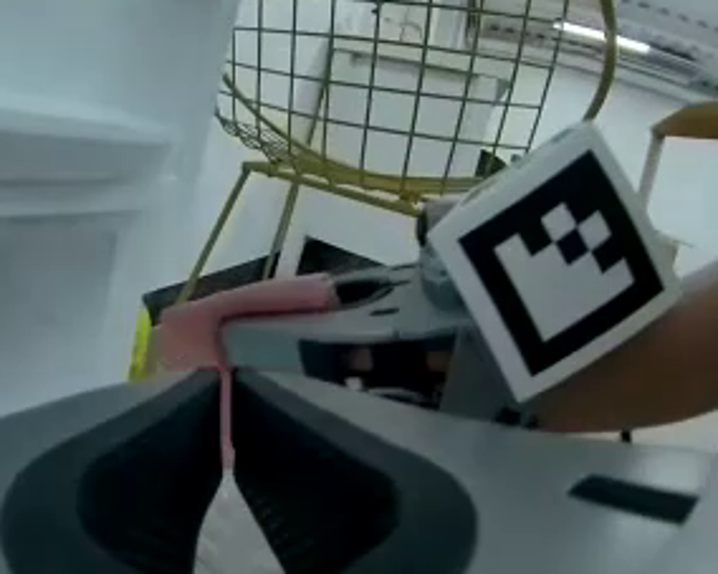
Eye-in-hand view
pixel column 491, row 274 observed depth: 12.6 centimeters
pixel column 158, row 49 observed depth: 17.8 centimeters
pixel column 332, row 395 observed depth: 9.8 centimeters
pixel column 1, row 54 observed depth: 10.2 centimeters
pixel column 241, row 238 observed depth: 99.3 centimeters
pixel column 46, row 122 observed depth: 10.6 centimeters
